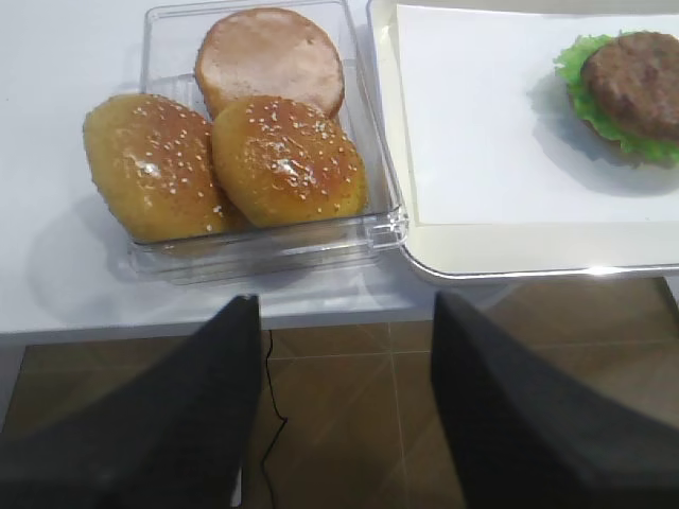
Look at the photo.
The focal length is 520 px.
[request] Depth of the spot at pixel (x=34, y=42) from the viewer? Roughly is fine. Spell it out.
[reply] thirty-nine centimetres
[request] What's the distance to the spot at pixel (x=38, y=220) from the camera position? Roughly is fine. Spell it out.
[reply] thirty-one centimetres
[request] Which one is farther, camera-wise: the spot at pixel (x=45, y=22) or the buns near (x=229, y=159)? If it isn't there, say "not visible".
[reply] the spot at pixel (x=45, y=22)
